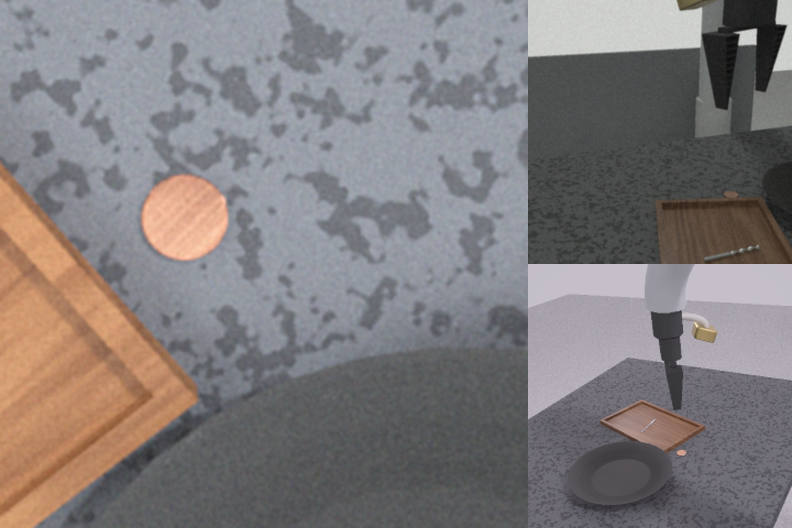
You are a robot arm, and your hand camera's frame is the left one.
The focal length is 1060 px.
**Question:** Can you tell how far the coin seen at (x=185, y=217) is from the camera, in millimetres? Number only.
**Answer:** 261

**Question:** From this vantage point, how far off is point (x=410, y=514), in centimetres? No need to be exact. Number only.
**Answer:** 29

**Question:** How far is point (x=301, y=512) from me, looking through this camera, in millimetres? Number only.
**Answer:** 281

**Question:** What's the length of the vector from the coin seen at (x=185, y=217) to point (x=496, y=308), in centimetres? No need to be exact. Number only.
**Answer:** 8

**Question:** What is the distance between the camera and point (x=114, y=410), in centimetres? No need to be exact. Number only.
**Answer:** 27

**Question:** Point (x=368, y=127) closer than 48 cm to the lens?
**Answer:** yep

